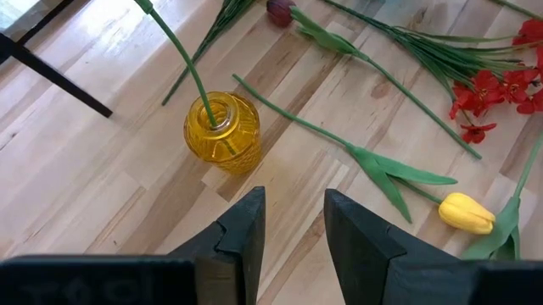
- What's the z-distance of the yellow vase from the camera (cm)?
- about 24 cm
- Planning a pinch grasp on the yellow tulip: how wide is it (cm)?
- about 3 cm
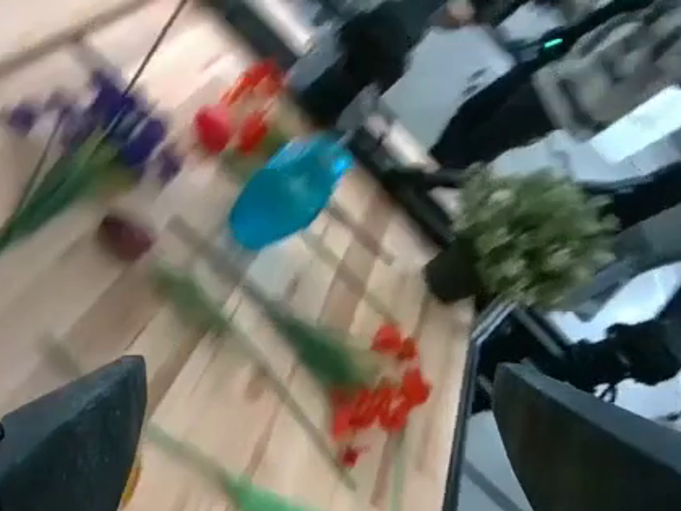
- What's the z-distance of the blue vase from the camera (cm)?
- about 47 cm
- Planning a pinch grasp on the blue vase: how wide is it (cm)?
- about 7 cm
